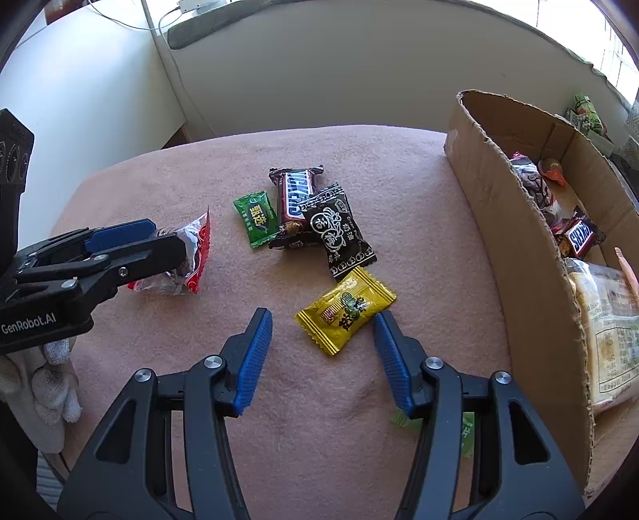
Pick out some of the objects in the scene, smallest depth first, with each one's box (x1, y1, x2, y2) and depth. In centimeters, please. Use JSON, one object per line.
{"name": "yellow candy packet", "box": [295, 266, 397, 355], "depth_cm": 11.7}
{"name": "black candy packet", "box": [299, 183, 377, 280], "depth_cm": 13.4}
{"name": "Snickers bar", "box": [269, 165, 323, 249], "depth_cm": 15.7}
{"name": "green candy packet", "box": [233, 191, 279, 248], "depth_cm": 16.3}

